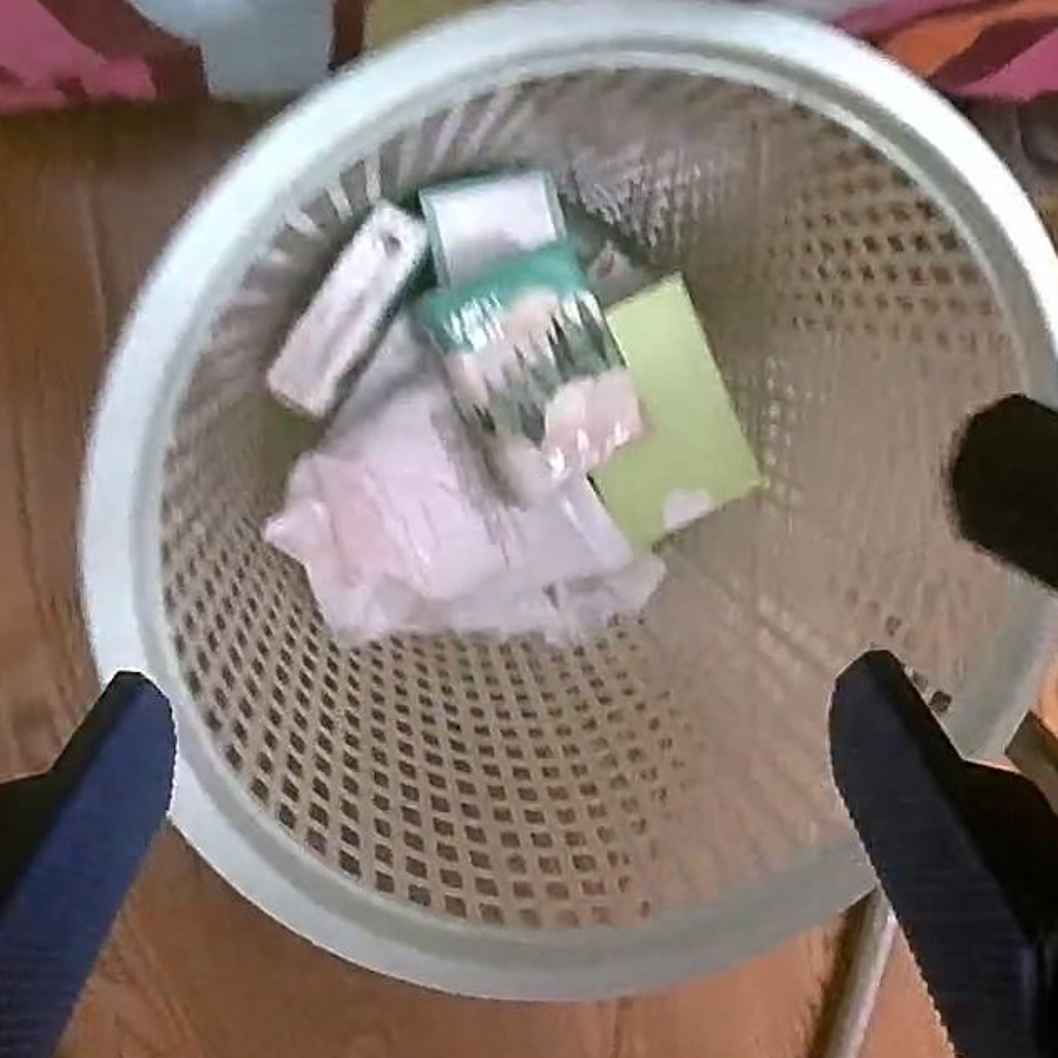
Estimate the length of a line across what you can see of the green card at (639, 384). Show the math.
Real span ≈ 8.1 cm
Opposite edges: (608, 308), (696, 519)
Span in the image = √((696 - 608)² + (519 - 308)²) = 229 px
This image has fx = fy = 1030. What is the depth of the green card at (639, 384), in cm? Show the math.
Distance = focal length × real span / span in the image = 1030 × 8.1 / 229 = 36.4 cm
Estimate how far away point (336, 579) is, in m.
0.317
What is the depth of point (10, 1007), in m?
0.067
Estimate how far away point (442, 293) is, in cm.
31.8
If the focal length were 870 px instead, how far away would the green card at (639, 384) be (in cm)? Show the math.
Distance = focal length × real span / span in the image = 870 × 8.1 / 229 = 30.8 cm
